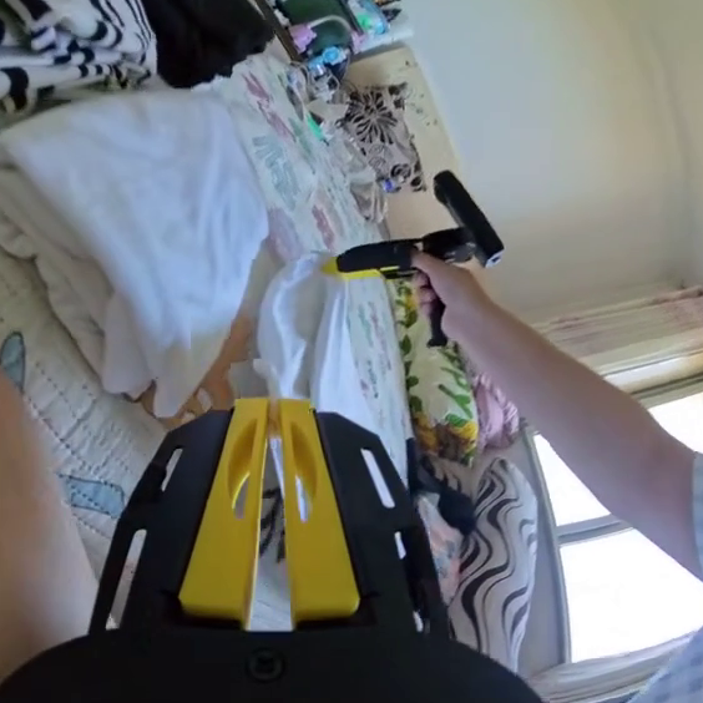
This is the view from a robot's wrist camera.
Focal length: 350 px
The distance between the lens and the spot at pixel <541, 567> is 1.194m.
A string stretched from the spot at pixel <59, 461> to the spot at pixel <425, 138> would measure 2.212m.
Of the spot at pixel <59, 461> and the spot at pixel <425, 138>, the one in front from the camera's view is the spot at pixel <59, 461>.
